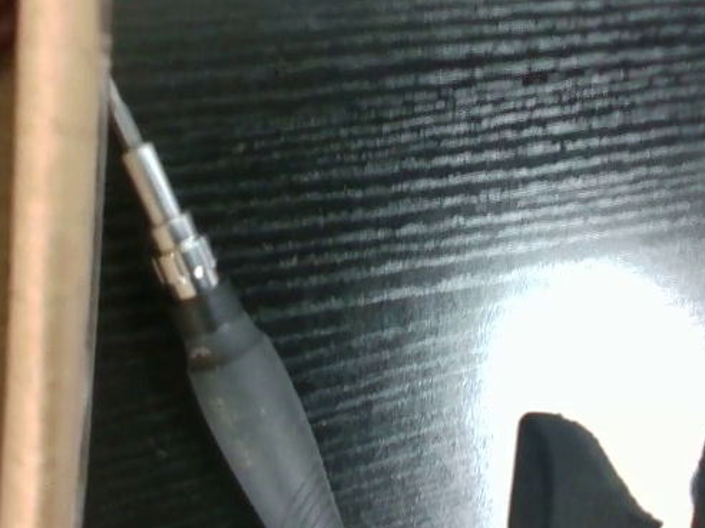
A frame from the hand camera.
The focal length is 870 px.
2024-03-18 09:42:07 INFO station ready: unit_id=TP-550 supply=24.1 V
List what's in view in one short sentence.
There is a screwdriver on a dark ridged surface, a tan edge of something on the left, and dark gripper parts at the bottom right.
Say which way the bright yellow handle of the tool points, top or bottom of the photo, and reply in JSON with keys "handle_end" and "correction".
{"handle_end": "bottom", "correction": "The handle is dark grey, not bright yellow."}
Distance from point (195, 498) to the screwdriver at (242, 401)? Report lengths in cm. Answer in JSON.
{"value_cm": 3.4}
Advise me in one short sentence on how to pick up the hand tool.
Grip it around the thick handle and keep the thin metal tip pointed away from people.
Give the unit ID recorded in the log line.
TP-550
